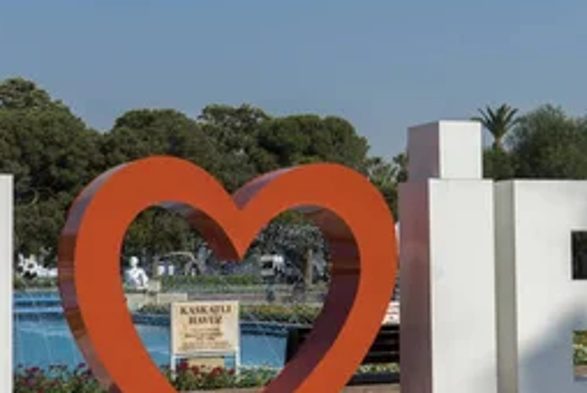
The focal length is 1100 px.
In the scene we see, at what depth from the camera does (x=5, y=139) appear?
45.6 meters

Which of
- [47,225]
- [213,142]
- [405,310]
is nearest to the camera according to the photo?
[405,310]

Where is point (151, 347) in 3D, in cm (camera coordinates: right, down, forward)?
(-283, 301, 2159)

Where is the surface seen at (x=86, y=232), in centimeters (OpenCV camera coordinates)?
(-126, 22, 659)

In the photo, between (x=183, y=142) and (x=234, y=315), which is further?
(x=183, y=142)

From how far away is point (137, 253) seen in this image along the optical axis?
164 ft

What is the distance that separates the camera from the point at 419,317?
7.73 meters

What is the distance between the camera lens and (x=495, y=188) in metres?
8.11

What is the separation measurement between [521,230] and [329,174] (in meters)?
1.53

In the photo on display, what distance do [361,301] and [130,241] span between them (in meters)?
40.0

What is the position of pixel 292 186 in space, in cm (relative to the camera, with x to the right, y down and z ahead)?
(-1, -7, 724)

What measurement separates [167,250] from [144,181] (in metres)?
42.8

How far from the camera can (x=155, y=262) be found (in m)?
53.3

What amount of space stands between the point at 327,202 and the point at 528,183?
157 cm

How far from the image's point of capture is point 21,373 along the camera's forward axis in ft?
38.8

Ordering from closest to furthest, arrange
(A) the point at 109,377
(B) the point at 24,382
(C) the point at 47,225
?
1. (A) the point at 109,377
2. (B) the point at 24,382
3. (C) the point at 47,225

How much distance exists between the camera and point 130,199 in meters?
6.78

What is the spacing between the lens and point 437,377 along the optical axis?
25.1 ft

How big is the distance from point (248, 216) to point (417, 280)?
55.2 inches

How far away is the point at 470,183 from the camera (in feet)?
25.8

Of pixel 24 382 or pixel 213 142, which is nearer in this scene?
pixel 24 382

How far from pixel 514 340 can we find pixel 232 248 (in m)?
2.28

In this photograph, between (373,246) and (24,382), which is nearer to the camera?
(373,246)
